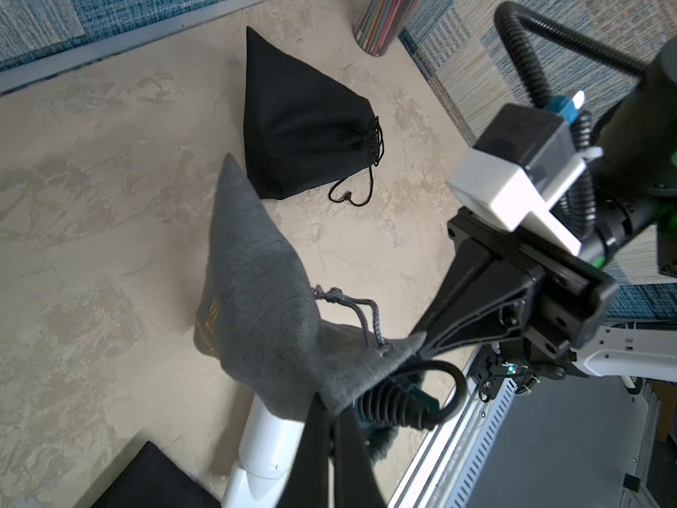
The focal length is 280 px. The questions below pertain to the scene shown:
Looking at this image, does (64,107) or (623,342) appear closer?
(64,107)

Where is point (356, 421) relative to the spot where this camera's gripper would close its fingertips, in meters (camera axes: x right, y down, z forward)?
(0.006, -0.004, -0.016)

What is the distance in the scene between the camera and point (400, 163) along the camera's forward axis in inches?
21.67

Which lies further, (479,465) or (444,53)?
(444,53)

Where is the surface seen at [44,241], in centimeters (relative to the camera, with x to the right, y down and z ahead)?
(-32.6, -1.3, 31.0)

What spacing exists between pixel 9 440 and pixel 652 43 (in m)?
0.922

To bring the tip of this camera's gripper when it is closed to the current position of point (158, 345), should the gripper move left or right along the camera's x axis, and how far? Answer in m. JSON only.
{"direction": "left", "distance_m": 0.214}

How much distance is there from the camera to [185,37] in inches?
16.34

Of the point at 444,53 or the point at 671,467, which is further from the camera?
the point at 671,467

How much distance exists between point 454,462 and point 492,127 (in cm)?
53.0

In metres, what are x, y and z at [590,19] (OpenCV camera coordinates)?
(0.399, -0.348, 0.445)

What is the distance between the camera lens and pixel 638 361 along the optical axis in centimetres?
37.4

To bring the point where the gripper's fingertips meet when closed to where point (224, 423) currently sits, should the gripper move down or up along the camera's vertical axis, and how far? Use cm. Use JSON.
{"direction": "down", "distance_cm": 14.8}

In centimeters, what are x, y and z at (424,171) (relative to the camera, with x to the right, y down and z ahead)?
(17.3, -15.8, 57.5)

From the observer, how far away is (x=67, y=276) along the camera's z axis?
0.314 metres

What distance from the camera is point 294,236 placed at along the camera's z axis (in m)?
0.434

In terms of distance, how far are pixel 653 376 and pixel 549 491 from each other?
338mm

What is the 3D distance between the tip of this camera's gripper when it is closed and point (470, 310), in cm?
12.2

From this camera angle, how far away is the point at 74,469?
0.295m

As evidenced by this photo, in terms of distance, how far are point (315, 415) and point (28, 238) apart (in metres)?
0.404

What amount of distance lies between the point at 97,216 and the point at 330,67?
43.2 cm

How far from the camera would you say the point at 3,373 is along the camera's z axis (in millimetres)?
282

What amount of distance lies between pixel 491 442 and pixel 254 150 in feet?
2.015

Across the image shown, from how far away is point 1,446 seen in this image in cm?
27.5

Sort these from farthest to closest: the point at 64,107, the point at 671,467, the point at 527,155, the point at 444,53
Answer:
the point at 671,467
the point at 444,53
the point at 64,107
the point at 527,155

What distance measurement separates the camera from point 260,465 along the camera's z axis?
319 millimetres

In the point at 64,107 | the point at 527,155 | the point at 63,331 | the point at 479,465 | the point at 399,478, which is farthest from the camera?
the point at 479,465
